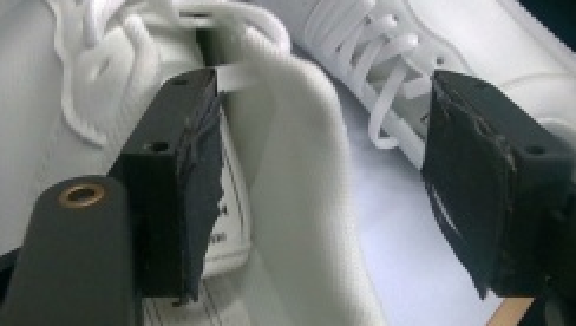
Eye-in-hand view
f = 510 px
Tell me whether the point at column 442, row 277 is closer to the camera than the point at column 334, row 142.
No.
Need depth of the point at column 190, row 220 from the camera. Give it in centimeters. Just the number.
8.4
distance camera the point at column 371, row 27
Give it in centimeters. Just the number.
25.8
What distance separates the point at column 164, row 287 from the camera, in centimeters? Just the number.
8.5
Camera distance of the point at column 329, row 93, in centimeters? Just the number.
12.9
